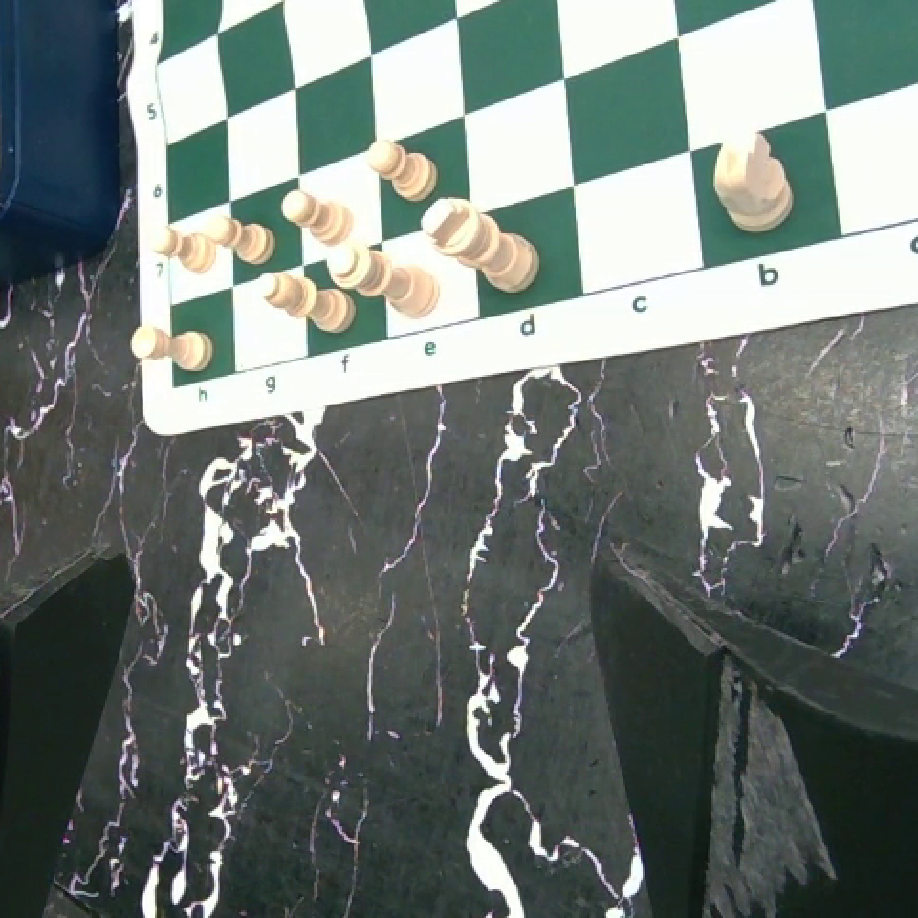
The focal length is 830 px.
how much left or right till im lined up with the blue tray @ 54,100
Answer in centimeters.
Approximately 14.0 cm to the left.
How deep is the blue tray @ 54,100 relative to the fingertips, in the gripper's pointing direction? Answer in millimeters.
278 mm or so.
